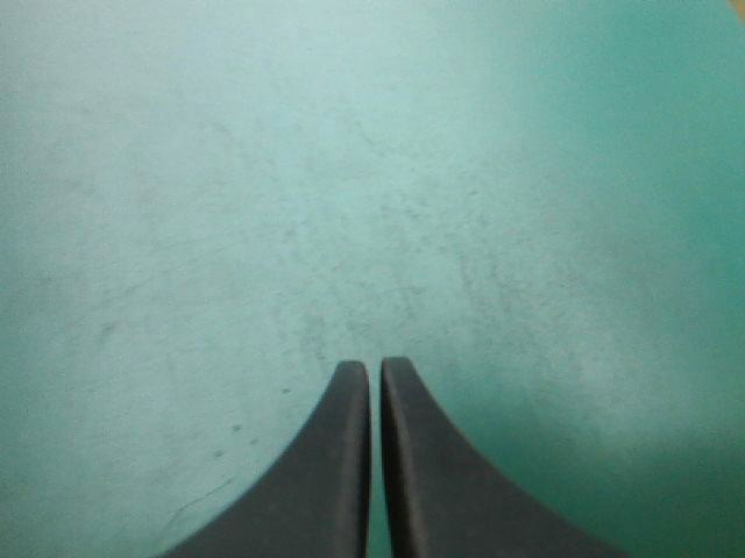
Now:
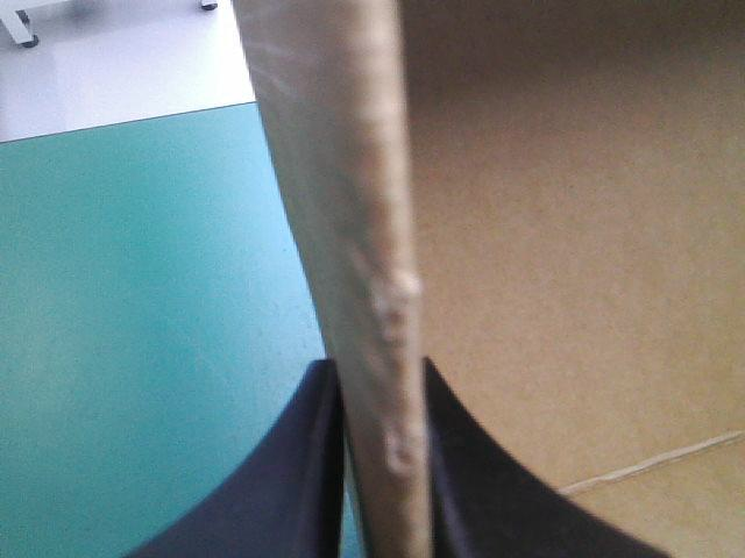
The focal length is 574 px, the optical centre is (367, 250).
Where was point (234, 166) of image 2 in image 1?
out of view
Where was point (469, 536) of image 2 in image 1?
on the gripper
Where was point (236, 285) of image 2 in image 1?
[296, 92]
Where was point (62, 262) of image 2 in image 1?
[71, 14]
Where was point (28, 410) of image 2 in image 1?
[58, 174]
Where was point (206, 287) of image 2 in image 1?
[263, 86]
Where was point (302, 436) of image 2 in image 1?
on the gripper
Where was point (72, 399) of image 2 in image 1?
[121, 171]
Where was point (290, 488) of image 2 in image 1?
on the gripper
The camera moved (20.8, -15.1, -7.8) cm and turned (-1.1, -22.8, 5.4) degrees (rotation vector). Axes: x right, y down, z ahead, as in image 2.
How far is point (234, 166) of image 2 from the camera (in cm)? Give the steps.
Same point in image 1: out of view, so can't triangulate
Depth ≈ 53.6 cm
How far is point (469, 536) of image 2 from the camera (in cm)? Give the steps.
Same point in image 1: it moves with the camera, so can't triangulate
Depth ≈ 6.0 cm
